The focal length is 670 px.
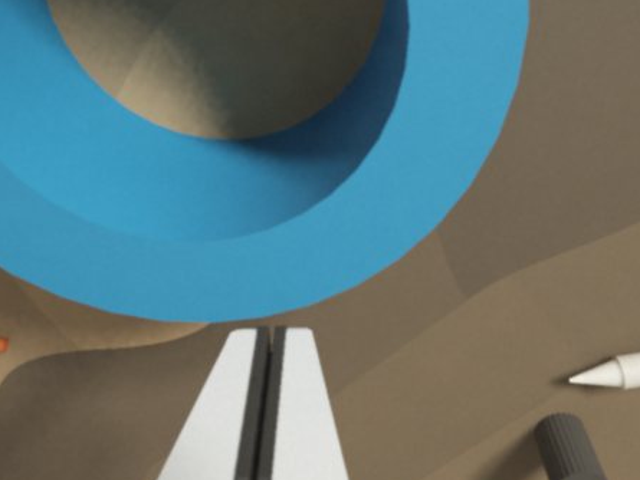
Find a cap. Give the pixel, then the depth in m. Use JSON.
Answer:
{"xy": [570, 462], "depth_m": 0.197}

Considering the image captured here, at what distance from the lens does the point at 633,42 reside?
0.150 meters

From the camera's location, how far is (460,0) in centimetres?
10.0

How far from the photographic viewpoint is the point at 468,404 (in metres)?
0.211

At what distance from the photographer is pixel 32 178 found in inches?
4.75

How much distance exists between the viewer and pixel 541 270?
184mm

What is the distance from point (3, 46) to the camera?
129 mm

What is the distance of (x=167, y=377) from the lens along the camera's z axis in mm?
206
